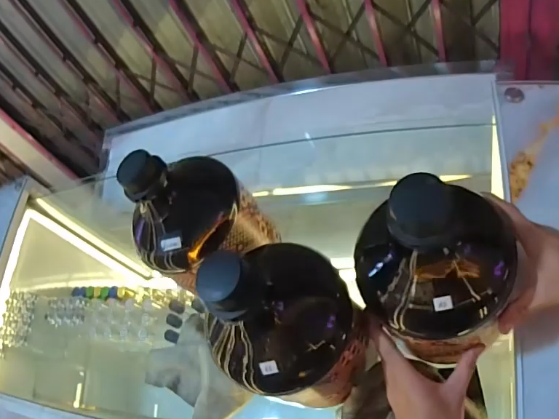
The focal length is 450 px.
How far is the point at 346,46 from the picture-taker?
1.23 meters

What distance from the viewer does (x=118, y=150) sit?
1265 mm

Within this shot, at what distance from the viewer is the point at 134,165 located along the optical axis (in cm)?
44.9

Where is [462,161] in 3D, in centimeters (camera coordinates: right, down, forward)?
(39.8, -11.6, 93.2)

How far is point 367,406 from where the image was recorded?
1.527 feet

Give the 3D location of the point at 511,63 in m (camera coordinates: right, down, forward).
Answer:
(0.577, -0.410, 1.028)

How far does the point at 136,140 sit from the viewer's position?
4.049ft

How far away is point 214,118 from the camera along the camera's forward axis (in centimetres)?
112.0

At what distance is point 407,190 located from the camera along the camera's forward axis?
306 mm

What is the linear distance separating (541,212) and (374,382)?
0.28m

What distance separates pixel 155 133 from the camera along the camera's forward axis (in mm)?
1199

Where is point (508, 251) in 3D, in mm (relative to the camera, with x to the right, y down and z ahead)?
(194, 33, 347)

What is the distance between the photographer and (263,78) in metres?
1.38
